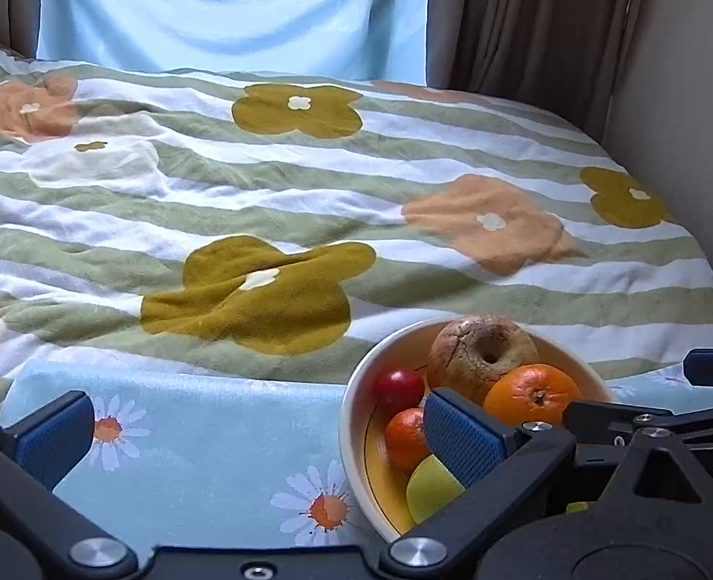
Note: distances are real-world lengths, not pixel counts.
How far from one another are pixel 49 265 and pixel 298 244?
0.355 metres

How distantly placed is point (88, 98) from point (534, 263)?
908mm

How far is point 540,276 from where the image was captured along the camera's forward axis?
2.569 ft

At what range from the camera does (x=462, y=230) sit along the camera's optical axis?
32.84 inches

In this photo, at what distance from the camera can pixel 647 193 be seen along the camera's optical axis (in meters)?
1.030

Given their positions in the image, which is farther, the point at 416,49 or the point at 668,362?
the point at 416,49

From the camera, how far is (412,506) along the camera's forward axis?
0.892ft

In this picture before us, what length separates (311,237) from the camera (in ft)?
2.560

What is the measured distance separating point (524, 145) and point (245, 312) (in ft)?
2.536

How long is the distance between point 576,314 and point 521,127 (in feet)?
1.979

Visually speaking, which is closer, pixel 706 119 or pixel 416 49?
pixel 706 119

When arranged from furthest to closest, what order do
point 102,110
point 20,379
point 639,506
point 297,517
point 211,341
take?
point 102,110, point 211,341, point 20,379, point 297,517, point 639,506

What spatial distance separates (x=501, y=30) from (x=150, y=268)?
113.2 cm

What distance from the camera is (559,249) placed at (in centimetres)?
83.5

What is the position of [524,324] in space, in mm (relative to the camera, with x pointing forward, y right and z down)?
(707, 229, 46)

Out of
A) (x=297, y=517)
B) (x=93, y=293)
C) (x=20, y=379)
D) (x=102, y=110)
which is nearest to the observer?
(x=297, y=517)

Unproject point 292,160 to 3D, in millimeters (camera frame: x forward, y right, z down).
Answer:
(919, -107, -224)

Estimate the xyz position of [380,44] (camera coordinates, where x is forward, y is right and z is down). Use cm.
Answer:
(146.0, 9.1, -70.6)

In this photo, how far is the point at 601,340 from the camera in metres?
0.696

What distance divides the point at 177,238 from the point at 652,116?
1186 mm

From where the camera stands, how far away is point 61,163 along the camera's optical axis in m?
0.825

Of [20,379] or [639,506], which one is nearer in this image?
[639,506]

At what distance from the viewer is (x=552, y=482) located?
0.091m
